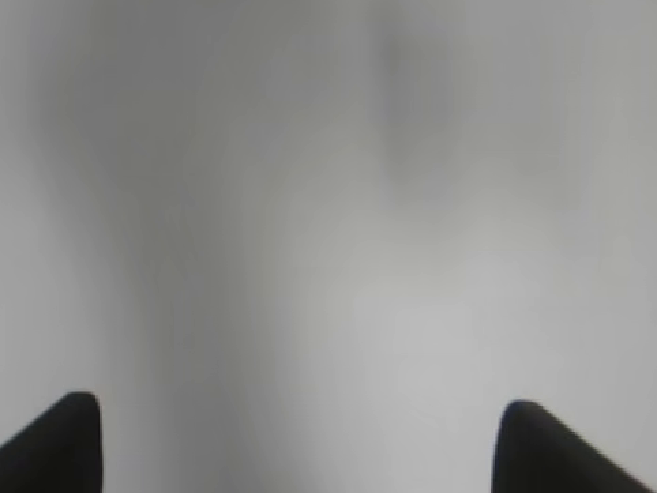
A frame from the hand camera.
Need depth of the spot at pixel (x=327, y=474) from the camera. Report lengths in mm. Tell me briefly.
The camera is separated from the spot at pixel (x=327, y=474) by 226 mm.

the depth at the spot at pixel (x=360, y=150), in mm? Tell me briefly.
The spot at pixel (x=360, y=150) has a depth from the camera of 207 mm.

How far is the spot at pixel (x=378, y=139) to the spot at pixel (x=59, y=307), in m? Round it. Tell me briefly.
distance from the spot at pixel (x=378, y=139) to the spot at pixel (x=59, y=307) is roughly 0.13 m

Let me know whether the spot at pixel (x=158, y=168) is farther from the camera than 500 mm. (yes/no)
No.

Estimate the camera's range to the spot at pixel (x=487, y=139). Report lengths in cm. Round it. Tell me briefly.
In camera coordinates, the spot at pixel (x=487, y=139) has a depth of 20 cm.

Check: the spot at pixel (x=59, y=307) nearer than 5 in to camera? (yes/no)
No.

